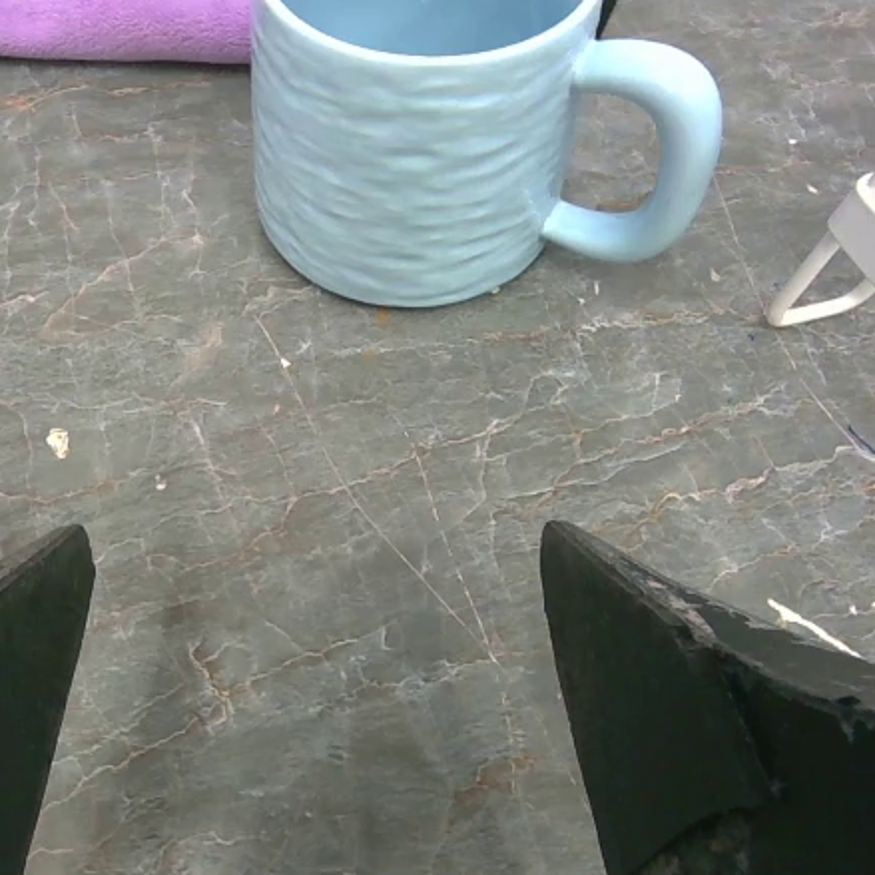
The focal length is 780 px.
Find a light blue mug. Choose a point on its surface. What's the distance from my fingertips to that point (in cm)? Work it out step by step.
Where the fingertips would meet: at (312, 541), depth: about 14.9 cm
Light blue mug: at (417, 88), depth: about 18.0 cm
Ahead = object depth - fingertip depth = 18.0 - 14.9 = 3.1 cm
Right of the fingertips: about 2.4 cm
Down from the fingertips: about -10.1 cm
Straight-line distance = sqrt(ahead^2 + right^2 + down^2) = sqrt(3.1^2 + 2.4^2 + (-10.1)^2) = 10.8 cm
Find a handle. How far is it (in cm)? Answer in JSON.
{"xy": [652, 74], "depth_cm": 18.7}
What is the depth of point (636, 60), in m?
0.188
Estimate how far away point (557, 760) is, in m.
0.182
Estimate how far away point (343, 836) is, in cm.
17.6
